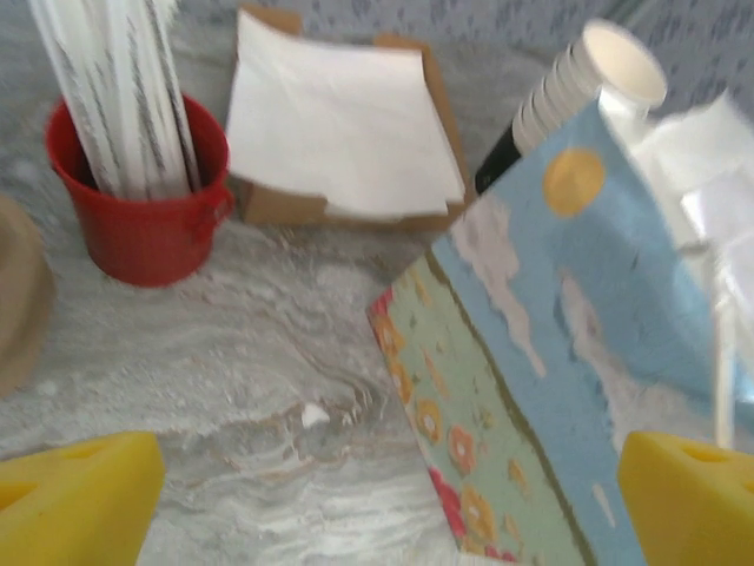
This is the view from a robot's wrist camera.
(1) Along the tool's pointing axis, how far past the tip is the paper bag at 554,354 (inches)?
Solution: 4.9 in
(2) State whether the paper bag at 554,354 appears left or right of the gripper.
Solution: Right
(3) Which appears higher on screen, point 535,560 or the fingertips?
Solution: The fingertips
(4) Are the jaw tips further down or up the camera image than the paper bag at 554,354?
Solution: Down
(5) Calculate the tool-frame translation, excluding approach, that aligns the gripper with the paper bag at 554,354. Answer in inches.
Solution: 3.2 in right; 2.3 in down
